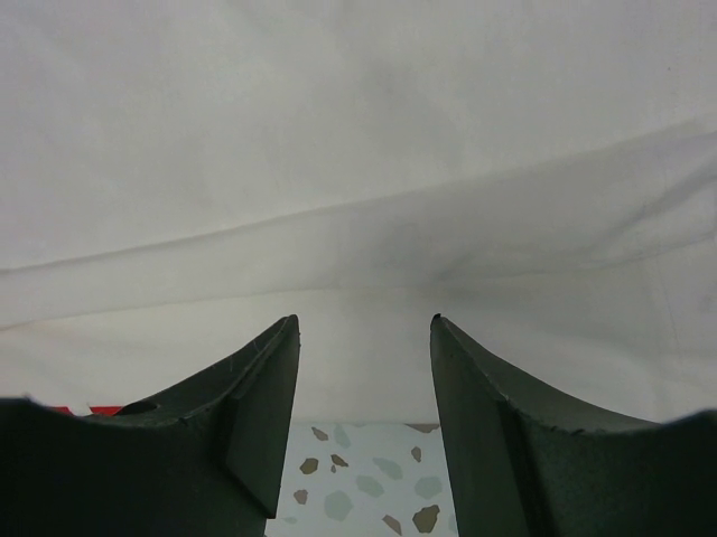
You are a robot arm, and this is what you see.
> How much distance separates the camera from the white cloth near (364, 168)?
Its depth is about 19.2 centimetres.
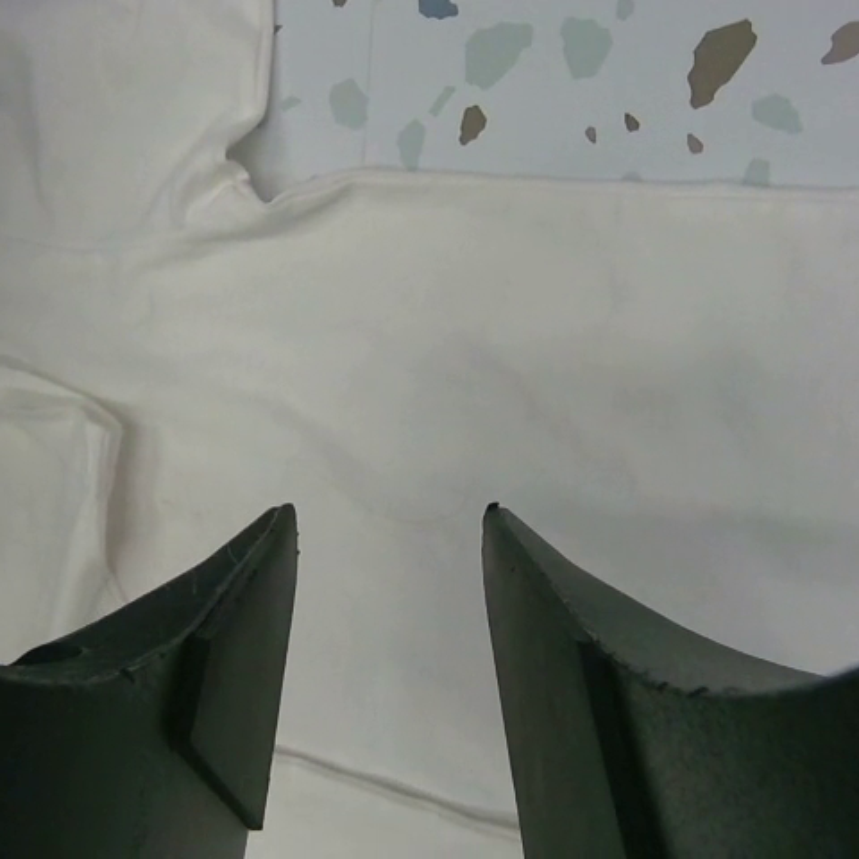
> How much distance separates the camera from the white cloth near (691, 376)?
Its depth is about 20.7 centimetres.
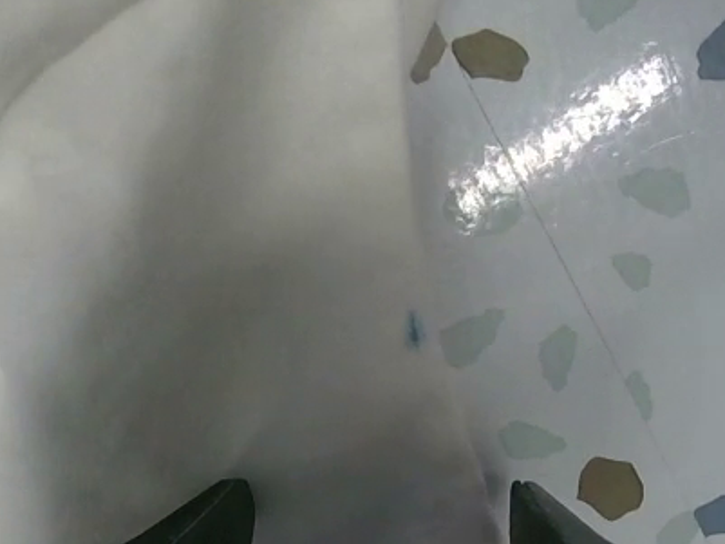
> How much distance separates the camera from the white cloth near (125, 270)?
Its depth is about 13.0 centimetres.
